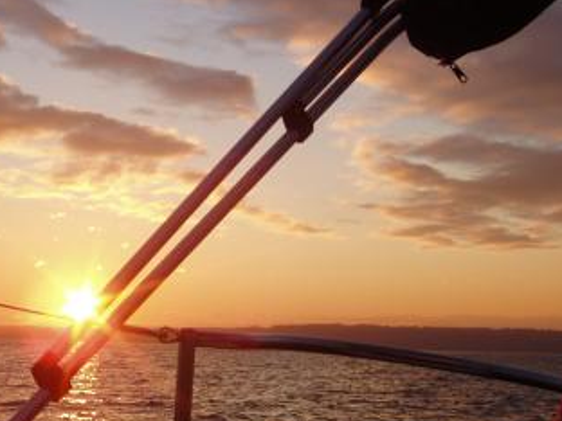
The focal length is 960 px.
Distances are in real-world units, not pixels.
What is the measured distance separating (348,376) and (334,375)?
1.64 meters

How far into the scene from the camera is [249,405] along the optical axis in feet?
112

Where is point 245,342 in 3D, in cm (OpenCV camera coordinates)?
(-9, 35, 256)

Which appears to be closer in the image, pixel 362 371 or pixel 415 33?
pixel 415 33

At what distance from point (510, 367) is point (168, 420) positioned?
3044 cm

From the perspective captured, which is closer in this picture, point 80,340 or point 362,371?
point 80,340

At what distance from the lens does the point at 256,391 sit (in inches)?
1714

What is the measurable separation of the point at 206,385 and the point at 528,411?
56.0 feet

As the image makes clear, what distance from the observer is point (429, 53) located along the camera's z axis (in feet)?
9.13

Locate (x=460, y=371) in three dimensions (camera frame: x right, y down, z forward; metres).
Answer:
(0.48, 0.44, 2.61)

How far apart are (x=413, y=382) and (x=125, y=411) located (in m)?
27.7

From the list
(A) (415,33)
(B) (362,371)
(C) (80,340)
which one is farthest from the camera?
(B) (362,371)

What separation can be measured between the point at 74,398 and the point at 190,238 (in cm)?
4505

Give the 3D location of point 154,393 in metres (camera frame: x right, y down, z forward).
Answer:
(-6.22, 8.98, 46.44)

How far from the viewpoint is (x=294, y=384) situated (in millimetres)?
51441

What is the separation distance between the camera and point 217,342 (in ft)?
8.36

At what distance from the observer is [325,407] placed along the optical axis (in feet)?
112

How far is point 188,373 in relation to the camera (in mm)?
2459

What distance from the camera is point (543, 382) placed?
2.56 m

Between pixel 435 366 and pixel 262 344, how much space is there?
476 millimetres

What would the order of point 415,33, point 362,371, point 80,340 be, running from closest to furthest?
point 80,340
point 415,33
point 362,371

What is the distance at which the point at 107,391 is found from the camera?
48.1 meters
